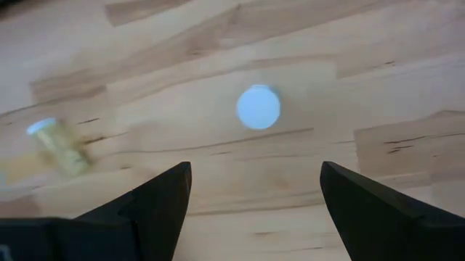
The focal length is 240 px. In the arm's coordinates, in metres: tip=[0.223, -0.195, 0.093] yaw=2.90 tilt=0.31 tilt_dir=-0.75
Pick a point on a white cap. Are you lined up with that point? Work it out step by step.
White cap: pixel (259, 102)
Going straight down, the gripper lands at: (278, 129)
Offset right in the image ≈ -0.007 m
Offset up in the image ≈ 0.028 m
Image right, in the arm's axes = (cos(yaw), sin(yaw)) = (cos(2.90), sin(2.90)) = (-0.971, 0.239)
Image up, in the arm's axes = (-sin(yaw), cos(yaw)) = (-0.239, -0.971)
Move = offset right × image right + offset up × image up = -0.007 × (-0.971, 0.239) + 0.028 × (-0.239, -0.971) = (0.000, -0.029) m
Target = tip + move = (0.223, -0.195) + (0.000, -0.029) = (0.223, -0.224) m
Length of the move = √(0.000² + (-0.029)²) = 0.029 m
Lined up (within 0.02 m)? 0.029 ≥ 0.02, so no
